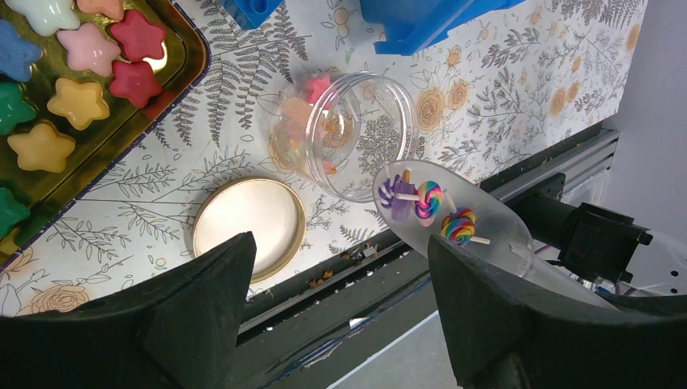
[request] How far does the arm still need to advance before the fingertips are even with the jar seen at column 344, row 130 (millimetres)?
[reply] approximately 143 millimetres
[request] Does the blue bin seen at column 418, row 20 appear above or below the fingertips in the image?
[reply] above
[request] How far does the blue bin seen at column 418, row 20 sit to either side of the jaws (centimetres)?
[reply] 4.6 centimetres to the right
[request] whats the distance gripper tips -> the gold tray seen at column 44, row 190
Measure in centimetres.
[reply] approximately 15.7 centimetres
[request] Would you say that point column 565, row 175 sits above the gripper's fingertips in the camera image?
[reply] yes
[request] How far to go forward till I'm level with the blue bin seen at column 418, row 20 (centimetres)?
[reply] approximately 13.4 centimetres
